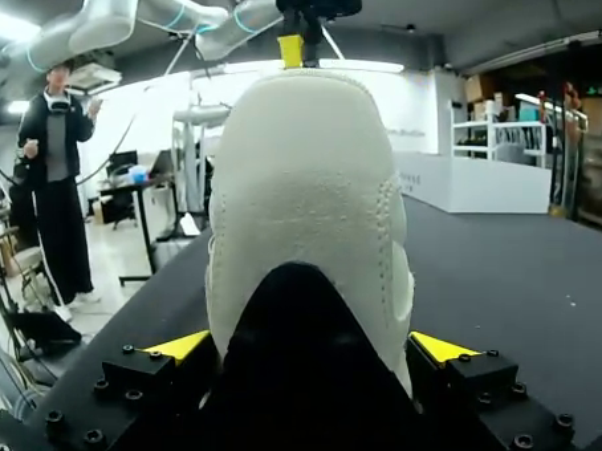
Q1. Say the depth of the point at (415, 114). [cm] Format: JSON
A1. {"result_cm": 430.3}

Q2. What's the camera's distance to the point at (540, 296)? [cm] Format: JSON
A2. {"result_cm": 15.8}

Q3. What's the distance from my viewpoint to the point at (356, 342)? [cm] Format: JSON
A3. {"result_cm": 6.1}

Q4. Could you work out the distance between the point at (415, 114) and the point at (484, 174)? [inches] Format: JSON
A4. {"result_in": 180.8}

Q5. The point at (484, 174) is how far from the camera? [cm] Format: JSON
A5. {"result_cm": 42.3}

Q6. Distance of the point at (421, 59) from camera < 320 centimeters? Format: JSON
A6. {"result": false}

